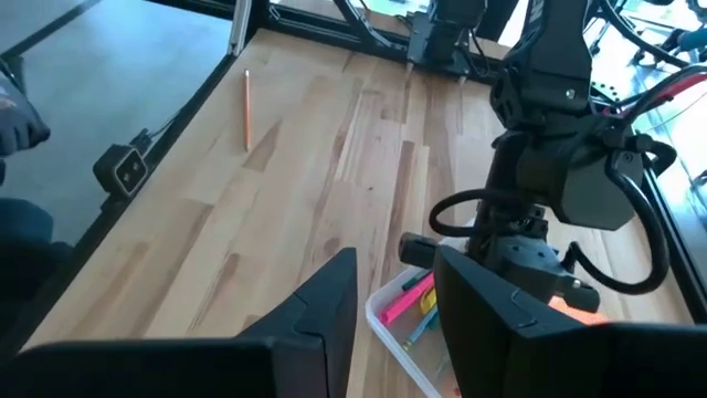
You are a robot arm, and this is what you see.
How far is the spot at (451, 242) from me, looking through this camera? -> 45.6 centimeters.
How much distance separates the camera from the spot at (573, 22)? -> 30.5 centimeters.
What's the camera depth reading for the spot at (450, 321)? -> 8.8 centimeters.
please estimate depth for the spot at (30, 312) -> 34.1 centimeters.
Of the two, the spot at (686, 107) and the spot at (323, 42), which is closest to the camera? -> The spot at (323, 42).
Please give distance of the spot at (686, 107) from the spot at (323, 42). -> 285.8 centimeters.
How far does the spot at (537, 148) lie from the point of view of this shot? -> 28.6 centimeters.
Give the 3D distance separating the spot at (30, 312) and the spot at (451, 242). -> 45.3 centimeters.
